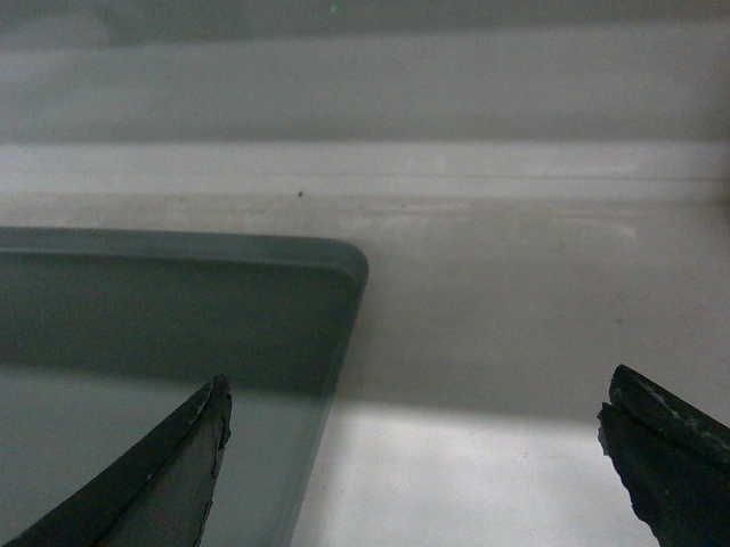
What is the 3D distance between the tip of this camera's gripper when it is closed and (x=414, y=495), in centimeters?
10.7

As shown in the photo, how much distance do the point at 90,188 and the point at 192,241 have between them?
186 millimetres

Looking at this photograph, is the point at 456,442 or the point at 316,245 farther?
the point at 316,245

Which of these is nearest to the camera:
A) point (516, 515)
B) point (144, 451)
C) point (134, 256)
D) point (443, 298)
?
point (144, 451)

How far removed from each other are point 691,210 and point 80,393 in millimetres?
411

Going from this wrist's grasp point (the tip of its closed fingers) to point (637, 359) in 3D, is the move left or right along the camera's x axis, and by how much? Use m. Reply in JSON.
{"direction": "right", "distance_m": 0.126}

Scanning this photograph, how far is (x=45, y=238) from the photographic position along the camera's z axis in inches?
13.72

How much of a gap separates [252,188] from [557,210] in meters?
0.255

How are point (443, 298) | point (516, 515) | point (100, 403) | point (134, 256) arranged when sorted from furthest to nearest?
1. point (134, 256)
2. point (443, 298)
3. point (100, 403)
4. point (516, 515)

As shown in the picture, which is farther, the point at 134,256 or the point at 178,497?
the point at 134,256

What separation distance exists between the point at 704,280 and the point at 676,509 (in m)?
0.246

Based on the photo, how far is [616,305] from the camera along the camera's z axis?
10.32 inches

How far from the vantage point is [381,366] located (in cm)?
23.9

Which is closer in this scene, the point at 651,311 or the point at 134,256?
the point at 651,311

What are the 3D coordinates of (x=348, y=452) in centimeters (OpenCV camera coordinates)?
(-1.1, 7.6, 20.2)

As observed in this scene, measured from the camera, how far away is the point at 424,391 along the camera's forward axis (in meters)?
0.225

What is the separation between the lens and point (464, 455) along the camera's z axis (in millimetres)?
198

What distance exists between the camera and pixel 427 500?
0.183 meters

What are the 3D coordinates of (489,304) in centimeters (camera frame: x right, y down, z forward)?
(6.9, 1.3, 27.0)

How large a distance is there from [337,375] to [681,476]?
0.560ft

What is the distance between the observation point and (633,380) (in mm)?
94

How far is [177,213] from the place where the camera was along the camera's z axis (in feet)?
1.270

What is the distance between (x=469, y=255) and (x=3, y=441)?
27.6 centimetres

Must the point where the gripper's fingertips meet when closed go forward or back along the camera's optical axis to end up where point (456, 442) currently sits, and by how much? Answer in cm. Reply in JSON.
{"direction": "forward", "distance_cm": 10.1}

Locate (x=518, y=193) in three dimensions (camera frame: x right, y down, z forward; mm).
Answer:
(116, -72, 362)

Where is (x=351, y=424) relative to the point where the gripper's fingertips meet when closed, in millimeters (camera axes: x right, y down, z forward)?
(-19, 43, 111)

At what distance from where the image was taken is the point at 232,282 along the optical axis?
299 millimetres
